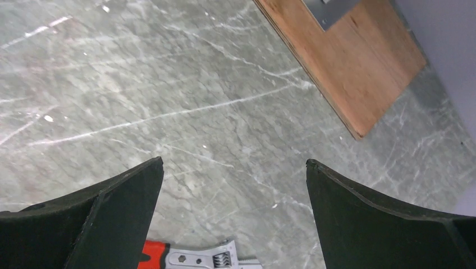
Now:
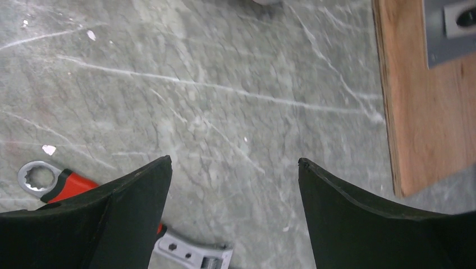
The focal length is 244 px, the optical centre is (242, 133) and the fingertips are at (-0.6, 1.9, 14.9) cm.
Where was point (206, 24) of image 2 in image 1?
[134, 74]
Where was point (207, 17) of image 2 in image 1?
[132, 68]
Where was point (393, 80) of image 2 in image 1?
[301, 51]
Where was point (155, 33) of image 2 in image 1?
[97, 96]
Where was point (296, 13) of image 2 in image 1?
[200, 36]
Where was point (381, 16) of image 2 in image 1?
[266, 10]
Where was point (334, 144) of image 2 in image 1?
[280, 119]
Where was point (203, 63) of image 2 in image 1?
[143, 103]
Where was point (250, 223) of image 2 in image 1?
[241, 213]
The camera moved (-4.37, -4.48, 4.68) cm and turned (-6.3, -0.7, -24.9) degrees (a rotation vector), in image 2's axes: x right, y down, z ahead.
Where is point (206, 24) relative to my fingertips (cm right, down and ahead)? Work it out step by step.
Match in image 1: (134, 74)
Lens distortion: small
Without the rotation = (134, 74) rotated by (6.3, 0.7, 24.9) degrees = (175, 4)
Disparity in x = 175 - 206 = -31 px
Pixels from centre = 175 - 242 = -67 px
Depth = (focal length * move right - pixels from centre * move ahead) / disparity = (244 * (-4.37) - (-67) * 4.68) / (-31) = (-1066.28 - (-313.56)) / (-31) = -752.72 / (-31) = 24.3 cm
Right of the camera = (x - centre x) * depth / focal length = (206 - 242) * 24.3 / 244 = -3.6 cm
Down from the camera = (y - centre y) * depth / focal length = (24 - 133) * 24.3 / 244 = -10.9 cm
Offset = (right, down, depth) - fingertips = (-3.6, -10.9, 24.3) - (-0.6, 1.9, 14.9) = (-3.0, -12.8, 9.4) cm
Would closing now pinch that exact spot? no
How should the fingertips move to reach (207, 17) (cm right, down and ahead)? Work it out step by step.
Match in image 1: (132, 68)
Lens distortion: small
Without the rotation = (132, 68) rotated by (6.3, 0.7, 24.9) degrees = (175, -3)
Disparity in x = 175 - 207 = -32 px
Pixels from centre = 175 - 242 = -67 px
Depth = (focal length * move right - pixels from centre * move ahead) / disparity = (244 * (-4.37) - (-67) * 4.68) / (-32) = (-1066.28 - (-313.56)) / (-32) = -752.72 / (-32) = 23.5 cm
Right of the camera = (x - centre x) * depth / focal length = (207 - 242) * 23.5 / 244 = -3.4 cm
Down from the camera = (y - centre y) * depth / focal length = (17 - 133) * 23.5 / 244 = -11.2 cm
Offset = (right, down, depth) - fingertips = (-3.4, -11.2, 23.5) - (-0.6, 1.9, 14.9) = (-2.8, -13.1, 8.6) cm
Would closing now pinch that exact spot? no
